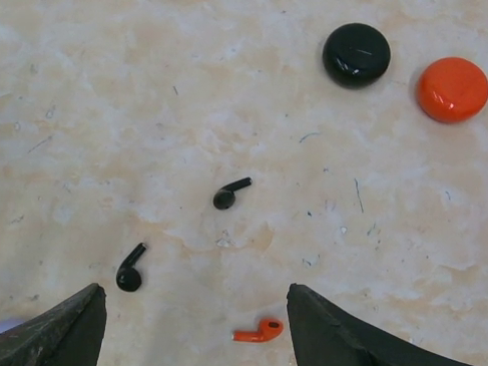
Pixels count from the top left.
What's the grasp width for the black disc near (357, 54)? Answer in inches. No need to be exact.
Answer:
2 in wide.
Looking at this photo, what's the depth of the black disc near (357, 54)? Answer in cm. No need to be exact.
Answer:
That's 28 cm.
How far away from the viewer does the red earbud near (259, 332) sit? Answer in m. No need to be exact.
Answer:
Roughly 0.25 m.
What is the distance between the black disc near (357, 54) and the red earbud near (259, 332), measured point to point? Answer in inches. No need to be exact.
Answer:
8 in
